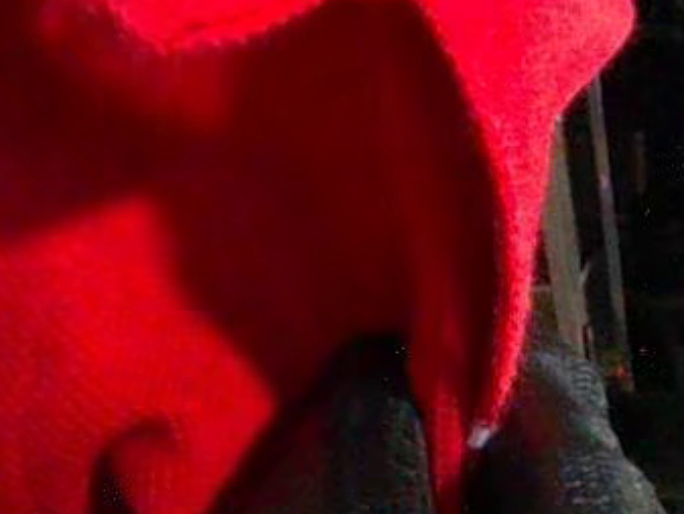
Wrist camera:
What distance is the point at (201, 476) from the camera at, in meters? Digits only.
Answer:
0.100
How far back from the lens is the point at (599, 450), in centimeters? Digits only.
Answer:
6.3
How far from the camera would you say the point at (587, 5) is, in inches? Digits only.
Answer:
2.8
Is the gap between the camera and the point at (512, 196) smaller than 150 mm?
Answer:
yes
